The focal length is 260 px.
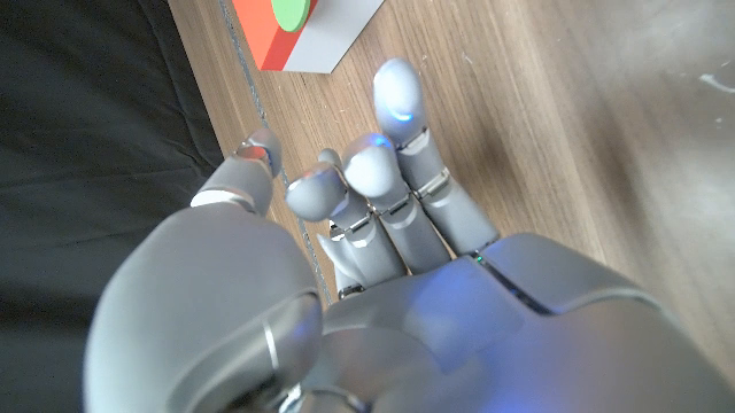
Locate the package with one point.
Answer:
[343,37]

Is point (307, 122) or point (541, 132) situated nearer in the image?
point (541, 132)

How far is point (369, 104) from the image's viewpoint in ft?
0.819

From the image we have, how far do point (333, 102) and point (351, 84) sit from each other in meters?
0.034

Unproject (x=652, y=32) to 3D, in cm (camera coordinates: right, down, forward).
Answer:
(13.3, -7.6, 11.7)

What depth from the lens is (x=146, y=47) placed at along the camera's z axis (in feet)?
1.862

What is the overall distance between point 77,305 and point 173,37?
554 millimetres

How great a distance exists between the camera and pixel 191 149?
0.583 meters

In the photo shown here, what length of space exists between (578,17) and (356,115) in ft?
0.582

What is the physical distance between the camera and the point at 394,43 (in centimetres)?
21.2

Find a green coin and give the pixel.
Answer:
(292, 9)

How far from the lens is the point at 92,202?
1.536 ft

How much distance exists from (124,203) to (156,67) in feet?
0.964

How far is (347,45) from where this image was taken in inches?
9.52

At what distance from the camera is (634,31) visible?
0.121 metres

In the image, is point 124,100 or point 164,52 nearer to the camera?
point 124,100

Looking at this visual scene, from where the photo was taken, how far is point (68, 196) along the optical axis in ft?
1.479

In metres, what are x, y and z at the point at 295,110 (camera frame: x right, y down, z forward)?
(-0.089, -0.126, 0.343)

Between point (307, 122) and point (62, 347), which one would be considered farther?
point (62, 347)
